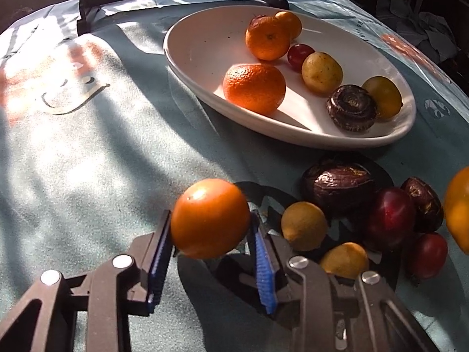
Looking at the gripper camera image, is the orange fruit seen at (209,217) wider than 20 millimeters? Yes
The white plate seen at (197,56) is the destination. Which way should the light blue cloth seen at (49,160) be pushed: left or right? right
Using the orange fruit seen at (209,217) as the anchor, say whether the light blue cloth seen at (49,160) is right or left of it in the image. left
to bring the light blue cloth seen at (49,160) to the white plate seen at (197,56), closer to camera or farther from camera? farther
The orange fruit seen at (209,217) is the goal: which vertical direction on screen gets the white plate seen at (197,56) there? down
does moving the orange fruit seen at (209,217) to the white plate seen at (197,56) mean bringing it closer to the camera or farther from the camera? farther
